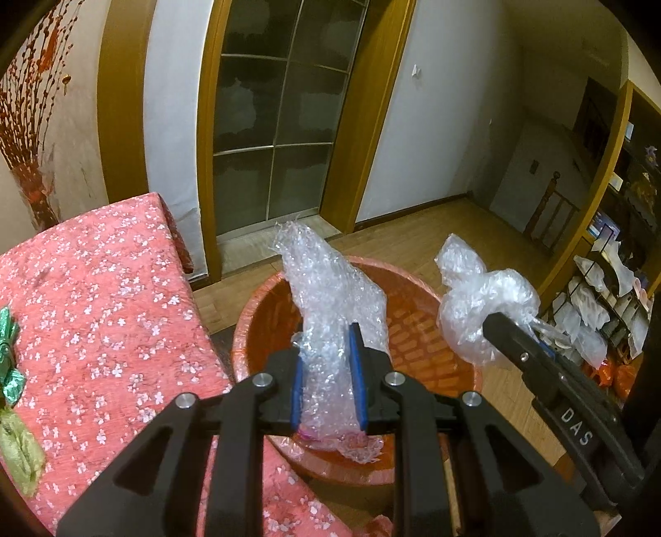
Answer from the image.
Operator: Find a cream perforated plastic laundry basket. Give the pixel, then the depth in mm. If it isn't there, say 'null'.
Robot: null
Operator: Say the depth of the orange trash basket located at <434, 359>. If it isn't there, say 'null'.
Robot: 320 mm
